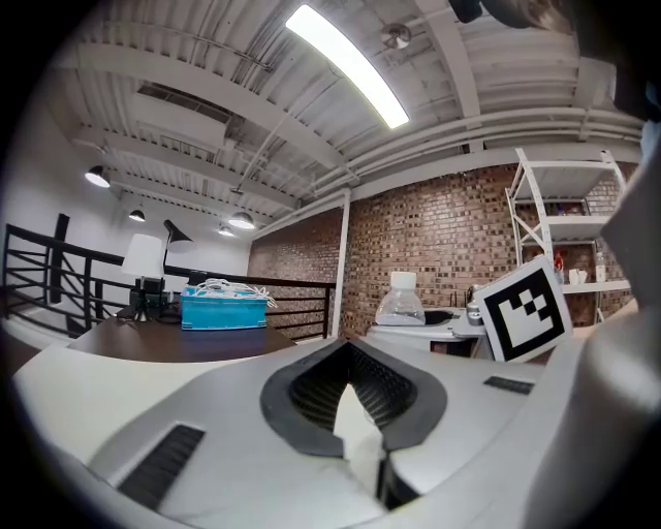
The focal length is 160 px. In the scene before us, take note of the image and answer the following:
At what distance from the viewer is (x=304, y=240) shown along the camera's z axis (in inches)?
121.75

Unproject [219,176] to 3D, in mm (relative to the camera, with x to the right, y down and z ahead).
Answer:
(-2190, -1579, 2264)

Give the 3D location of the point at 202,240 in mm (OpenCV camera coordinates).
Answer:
(-3844, -602, 3612)

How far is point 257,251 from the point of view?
181.61 inches

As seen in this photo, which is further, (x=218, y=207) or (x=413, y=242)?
(x=218, y=207)

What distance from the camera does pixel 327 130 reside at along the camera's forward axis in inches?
65.88

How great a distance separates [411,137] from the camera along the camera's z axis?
1290 millimetres

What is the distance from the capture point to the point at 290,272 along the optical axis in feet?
10.449

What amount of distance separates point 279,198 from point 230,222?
1.194m

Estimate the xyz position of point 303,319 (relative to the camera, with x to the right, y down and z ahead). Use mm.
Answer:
(-591, 999, 2528)

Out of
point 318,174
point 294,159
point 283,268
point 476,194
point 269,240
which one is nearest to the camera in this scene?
point 476,194

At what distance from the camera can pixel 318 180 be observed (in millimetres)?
2253

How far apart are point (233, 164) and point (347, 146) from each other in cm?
205.0

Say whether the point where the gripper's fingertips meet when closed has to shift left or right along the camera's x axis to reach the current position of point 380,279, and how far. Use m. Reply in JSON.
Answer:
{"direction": "right", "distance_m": 0.518}

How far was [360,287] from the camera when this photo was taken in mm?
2024

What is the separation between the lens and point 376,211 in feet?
6.896

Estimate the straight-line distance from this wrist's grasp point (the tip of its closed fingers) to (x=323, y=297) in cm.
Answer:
236.2

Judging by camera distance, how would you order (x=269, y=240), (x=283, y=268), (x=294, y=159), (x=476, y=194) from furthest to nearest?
(x=269, y=240), (x=283, y=268), (x=294, y=159), (x=476, y=194)

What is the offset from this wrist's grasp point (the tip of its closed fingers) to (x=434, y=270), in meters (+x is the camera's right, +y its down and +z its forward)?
(1.011, 0.041, 1.385)

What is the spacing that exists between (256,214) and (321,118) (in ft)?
11.556

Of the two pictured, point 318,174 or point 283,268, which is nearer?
point 318,174

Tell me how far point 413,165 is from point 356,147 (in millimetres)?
833

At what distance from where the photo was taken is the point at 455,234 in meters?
1.397

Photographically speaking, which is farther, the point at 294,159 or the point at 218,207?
the point at 218,207

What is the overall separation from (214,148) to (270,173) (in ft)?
3.393

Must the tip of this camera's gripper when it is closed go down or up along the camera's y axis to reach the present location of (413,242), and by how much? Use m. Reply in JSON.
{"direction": "up", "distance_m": 0.274}

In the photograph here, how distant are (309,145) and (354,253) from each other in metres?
1.588
